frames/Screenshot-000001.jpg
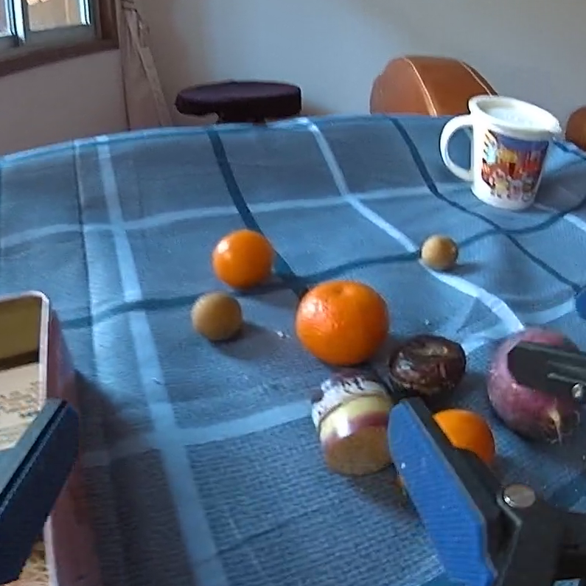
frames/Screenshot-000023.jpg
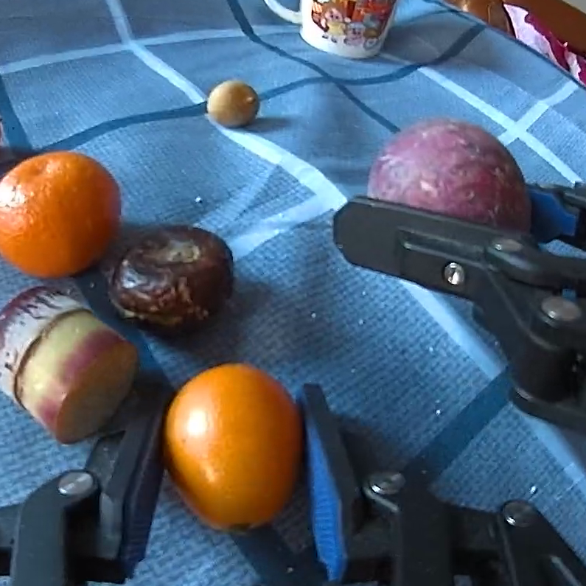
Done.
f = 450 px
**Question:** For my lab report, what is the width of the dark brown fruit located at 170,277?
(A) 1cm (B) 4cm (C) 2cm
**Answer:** (B) 4cm

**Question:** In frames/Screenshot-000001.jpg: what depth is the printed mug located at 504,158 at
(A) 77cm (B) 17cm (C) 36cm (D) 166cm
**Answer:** (C) 36cm

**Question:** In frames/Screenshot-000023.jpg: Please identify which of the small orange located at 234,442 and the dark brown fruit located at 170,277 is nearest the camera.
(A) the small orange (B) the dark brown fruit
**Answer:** (A) the small orange

